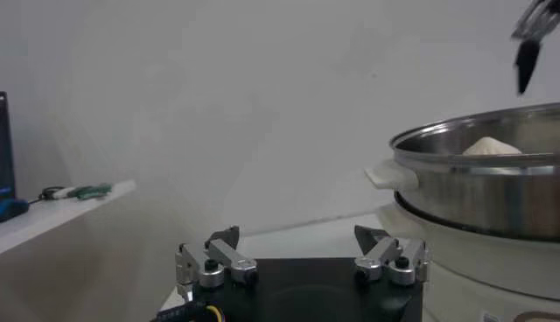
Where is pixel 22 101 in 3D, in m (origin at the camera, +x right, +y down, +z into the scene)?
(-0.644, -0.152, 0.703)

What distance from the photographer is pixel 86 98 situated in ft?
2.29

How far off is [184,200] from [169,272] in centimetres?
21.1

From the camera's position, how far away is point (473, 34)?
629 millimetres

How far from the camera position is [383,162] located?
37.1 cm

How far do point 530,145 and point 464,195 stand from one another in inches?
10.63

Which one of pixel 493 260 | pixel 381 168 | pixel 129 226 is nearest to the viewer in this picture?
pixel 493 260

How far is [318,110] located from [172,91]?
34.9cm

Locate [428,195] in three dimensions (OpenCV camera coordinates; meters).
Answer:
(0.150, 0.033, 0.295)

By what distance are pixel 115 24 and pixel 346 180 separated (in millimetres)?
655

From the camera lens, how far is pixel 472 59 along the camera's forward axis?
25.16 inches

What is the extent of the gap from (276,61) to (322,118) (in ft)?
0.55

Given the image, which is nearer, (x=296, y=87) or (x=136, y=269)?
(x=296, y=87)

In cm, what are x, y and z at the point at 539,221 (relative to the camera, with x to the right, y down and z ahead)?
(20.0, 4.5, 22.2)

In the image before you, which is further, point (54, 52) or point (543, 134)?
point (54, 52)

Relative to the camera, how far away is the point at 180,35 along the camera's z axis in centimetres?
65.9

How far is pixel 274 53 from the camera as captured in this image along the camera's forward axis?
658 millimetres

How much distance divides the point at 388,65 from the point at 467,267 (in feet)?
1.64

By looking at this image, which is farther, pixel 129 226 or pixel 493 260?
pixel 129 226

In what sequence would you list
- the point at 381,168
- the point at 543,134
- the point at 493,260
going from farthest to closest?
the point at 543,134, the point at 381,168, the point at 493,260

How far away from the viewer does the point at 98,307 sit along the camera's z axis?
802 millimetres

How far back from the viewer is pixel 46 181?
29.06 inches

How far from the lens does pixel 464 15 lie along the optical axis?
0.62 metres
